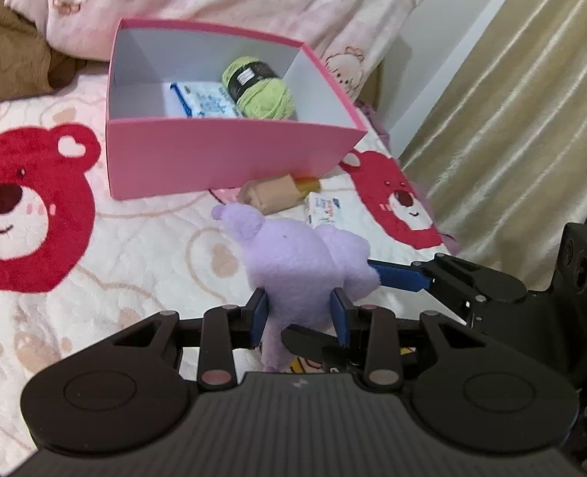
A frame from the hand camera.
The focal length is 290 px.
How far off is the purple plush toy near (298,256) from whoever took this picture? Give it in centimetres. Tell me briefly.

About 15.3 cm from the camera.

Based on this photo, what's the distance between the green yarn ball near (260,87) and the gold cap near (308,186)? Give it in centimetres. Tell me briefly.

Approximately 14.5 cm.

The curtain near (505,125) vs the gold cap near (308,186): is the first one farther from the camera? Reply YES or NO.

YES.

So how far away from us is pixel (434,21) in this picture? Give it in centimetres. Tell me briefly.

Pixel (434,21) sits about 59.5 cm away.

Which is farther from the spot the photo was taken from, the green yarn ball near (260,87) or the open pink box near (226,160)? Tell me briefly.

The green yarn ball is more distant.

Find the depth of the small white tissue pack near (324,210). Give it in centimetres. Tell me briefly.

34.4 cm, roughly.

